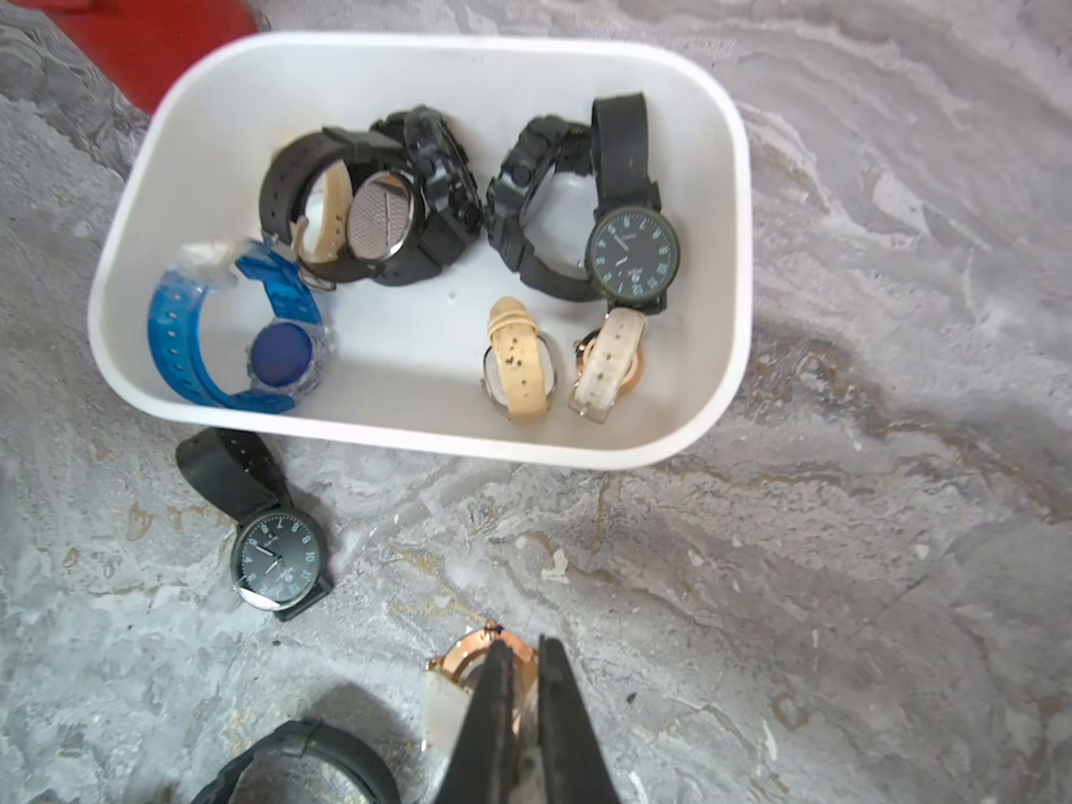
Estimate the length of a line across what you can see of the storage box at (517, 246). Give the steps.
True span ≈ 25.1 cm
Opposite edges: (119, 204), (751, 271)
Apparent span = √((751 − 119)² + (271 − 204)²) = 636 px
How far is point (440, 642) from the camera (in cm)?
20.3
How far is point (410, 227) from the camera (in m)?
0.20
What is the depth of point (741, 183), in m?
0.17
